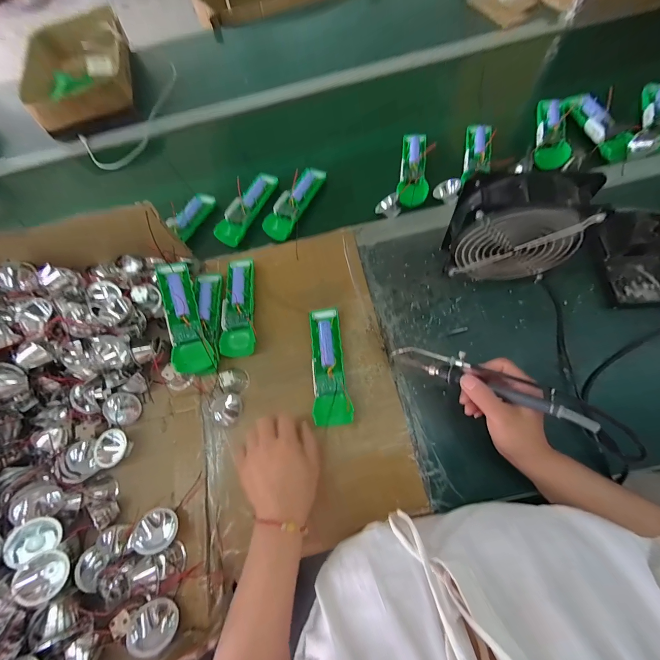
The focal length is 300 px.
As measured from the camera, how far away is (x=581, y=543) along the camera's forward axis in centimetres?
21.9

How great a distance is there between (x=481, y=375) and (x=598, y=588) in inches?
7.06

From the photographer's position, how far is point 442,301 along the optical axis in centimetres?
44.7

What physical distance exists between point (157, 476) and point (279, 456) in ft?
0.59

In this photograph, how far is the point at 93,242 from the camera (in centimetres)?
46.4

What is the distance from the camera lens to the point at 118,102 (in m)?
0.59

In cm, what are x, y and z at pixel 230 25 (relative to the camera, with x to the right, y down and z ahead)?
(-24.4, -74.7, 73.1)

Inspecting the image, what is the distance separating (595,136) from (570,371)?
383 mm

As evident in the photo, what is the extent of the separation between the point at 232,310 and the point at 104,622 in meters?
0.35

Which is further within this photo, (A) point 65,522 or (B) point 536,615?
(A) point 65,522

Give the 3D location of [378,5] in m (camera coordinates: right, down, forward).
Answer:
(0.122, -0.814, 0.748)

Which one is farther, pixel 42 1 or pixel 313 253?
pixel 42 1

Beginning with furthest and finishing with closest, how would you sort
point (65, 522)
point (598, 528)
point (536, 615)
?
point (65, 522)
point (598, 528)
point (536, 615)

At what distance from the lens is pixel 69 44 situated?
2.183ft

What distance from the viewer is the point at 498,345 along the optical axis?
0.41m

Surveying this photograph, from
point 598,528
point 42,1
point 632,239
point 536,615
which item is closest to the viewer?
point 536,615

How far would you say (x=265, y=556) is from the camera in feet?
0.91

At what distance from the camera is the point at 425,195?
485 mm

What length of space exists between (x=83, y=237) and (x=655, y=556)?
69.8 cm

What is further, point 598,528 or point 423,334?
point 423,334

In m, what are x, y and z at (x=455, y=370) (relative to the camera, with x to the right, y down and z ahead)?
(0.145, 0.047, 0.344)

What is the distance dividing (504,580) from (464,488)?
0.16m

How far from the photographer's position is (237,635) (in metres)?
0.26
